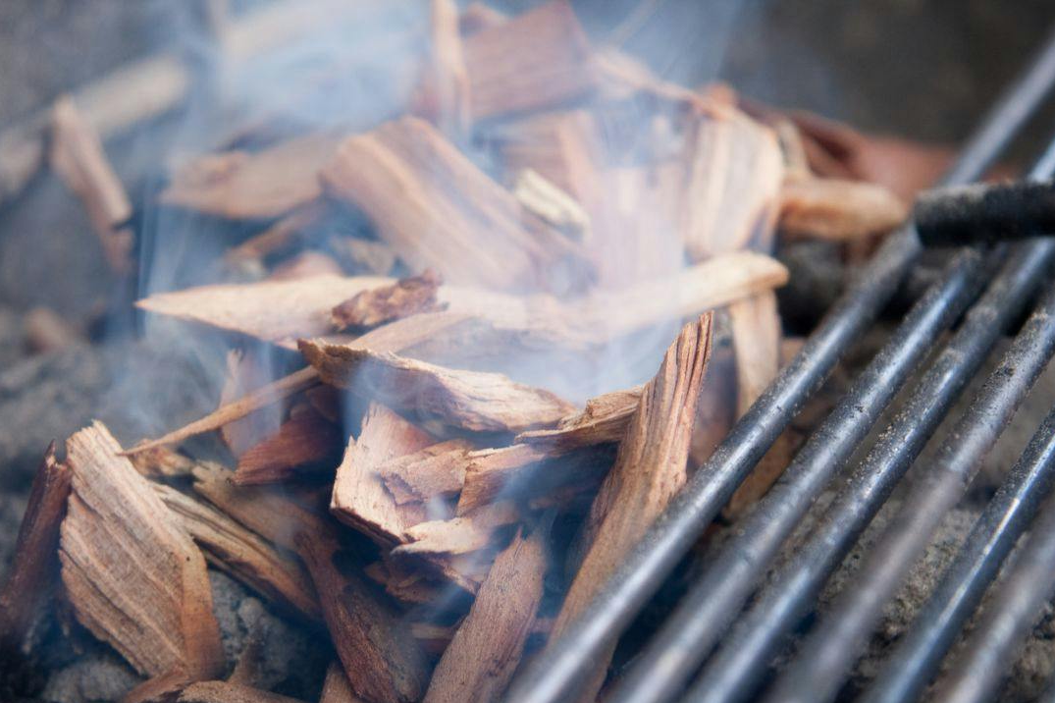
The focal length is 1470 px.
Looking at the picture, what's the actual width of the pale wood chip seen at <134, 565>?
2.2 centimeters
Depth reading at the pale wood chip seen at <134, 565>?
23.5 centimeters
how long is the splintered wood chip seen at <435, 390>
4.1 centimeters
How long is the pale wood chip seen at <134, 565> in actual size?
4.4 centimeters
